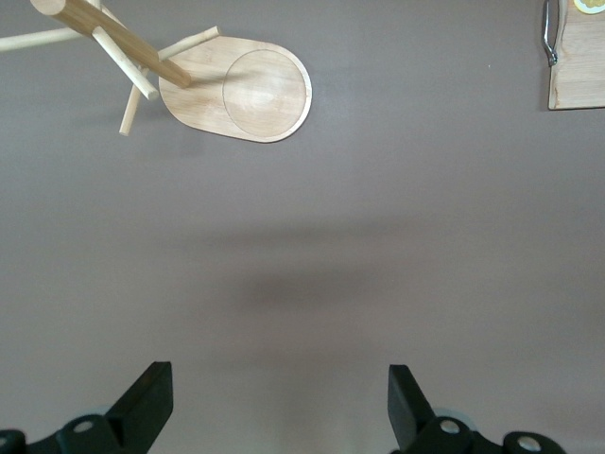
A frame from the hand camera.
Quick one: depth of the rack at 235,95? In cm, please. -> 52.0 centimeters
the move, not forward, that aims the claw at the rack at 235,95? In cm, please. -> left by 8.9 centimeters, up by 22.4 centimeters
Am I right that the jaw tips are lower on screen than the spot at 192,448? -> no
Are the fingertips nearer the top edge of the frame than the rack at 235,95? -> no
